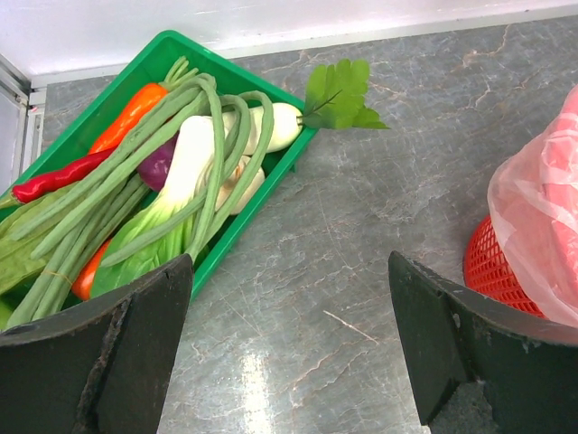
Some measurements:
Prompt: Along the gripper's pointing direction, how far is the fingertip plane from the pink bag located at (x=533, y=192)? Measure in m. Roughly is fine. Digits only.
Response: 0.07

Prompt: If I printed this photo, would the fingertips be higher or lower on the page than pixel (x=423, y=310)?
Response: higher

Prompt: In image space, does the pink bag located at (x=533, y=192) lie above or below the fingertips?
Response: above

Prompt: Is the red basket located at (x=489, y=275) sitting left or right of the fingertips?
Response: right

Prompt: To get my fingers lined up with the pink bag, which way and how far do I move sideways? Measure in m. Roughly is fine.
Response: right by 0.15

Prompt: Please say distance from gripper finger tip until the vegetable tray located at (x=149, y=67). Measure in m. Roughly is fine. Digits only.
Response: 0.41

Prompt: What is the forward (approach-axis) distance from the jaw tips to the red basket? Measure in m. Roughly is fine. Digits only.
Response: 0.09

